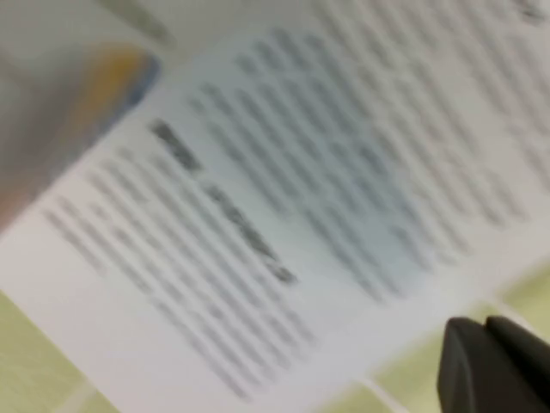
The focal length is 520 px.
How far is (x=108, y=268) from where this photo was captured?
0.159 metres

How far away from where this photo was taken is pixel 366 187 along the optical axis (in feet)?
0.512

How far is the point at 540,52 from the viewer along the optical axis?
146 mm

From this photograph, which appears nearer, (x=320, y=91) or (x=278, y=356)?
(x=320, y=91)

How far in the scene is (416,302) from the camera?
0.169m

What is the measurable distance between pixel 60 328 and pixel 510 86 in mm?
152

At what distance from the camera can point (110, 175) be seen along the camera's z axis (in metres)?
0.152

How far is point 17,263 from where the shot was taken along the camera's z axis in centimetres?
15.7

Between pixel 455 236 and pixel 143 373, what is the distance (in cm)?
10.9

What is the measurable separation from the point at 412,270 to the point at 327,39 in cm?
7.5

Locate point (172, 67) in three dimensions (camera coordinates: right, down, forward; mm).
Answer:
(-28, -41, 144)

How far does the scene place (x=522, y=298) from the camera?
6.73 inches

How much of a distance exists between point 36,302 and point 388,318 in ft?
0.361

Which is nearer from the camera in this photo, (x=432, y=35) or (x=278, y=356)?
(x=432, y=35)

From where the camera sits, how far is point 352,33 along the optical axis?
14.3 centimetres

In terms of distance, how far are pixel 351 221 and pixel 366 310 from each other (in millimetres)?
31

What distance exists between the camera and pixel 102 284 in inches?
6.33

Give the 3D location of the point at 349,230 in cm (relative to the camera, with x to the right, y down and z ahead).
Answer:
(2.3, 0.4, 16.0)

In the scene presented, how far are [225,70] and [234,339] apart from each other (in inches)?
3.29

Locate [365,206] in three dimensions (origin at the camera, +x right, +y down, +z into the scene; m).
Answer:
(0.028, -0.003, 0.158)
